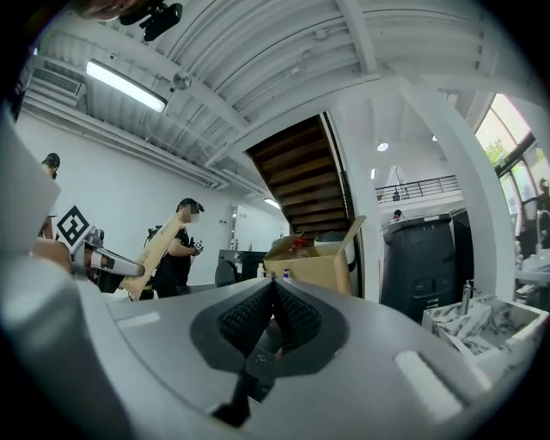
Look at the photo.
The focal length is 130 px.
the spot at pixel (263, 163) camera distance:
2.19 m
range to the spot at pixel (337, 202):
2.22 m
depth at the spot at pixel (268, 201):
3.64 m
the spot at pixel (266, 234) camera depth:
4.01 m
